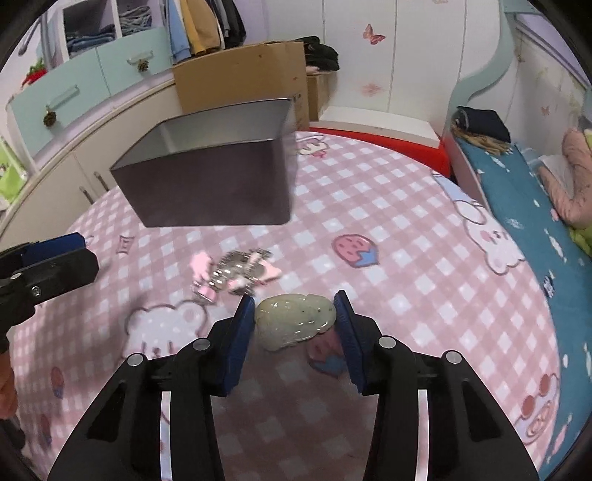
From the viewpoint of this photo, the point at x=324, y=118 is 107 centimeters away.
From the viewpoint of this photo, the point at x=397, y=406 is 5 centimeters away.
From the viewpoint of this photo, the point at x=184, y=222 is 18 centimeters away.
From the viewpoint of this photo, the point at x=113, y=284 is 15 centimeters away.
